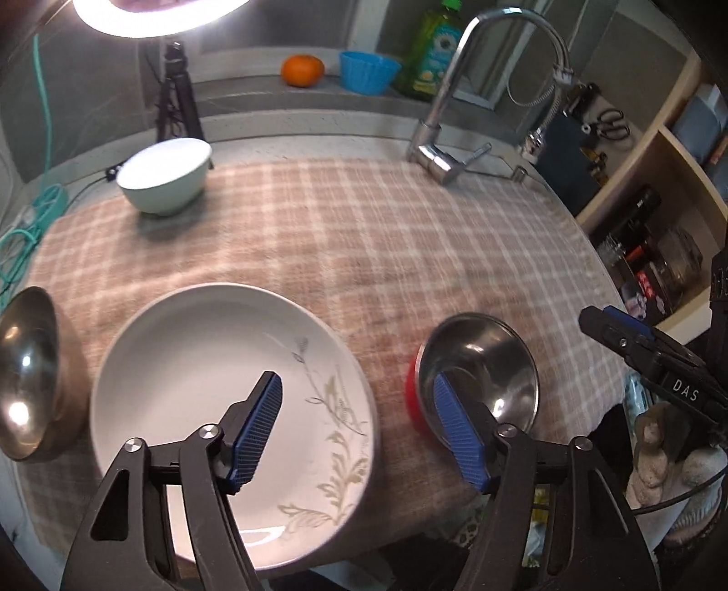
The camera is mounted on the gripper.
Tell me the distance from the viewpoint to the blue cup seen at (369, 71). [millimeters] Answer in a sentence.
It's roughly 347 mm from the lens.

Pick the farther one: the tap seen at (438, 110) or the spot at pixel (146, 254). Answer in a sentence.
That would be the tap seen at (438, 110).

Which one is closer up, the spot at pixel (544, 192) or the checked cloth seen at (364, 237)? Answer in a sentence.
The checked cloth seen at (364, 237) is closest.

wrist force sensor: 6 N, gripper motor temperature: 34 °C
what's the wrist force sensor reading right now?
the wrist force sensor reads 6 N.

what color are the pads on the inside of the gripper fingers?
the pads on the gripper fingers are blue.

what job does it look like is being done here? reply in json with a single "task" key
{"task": "handling or arranging dishes on a cloth-covered surface"}

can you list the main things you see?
plate, bowls, metal cup, faucet, orange fruit, soap bottle, ring light, cloth, grippers

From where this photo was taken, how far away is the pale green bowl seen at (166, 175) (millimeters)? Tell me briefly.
About 201 mm.

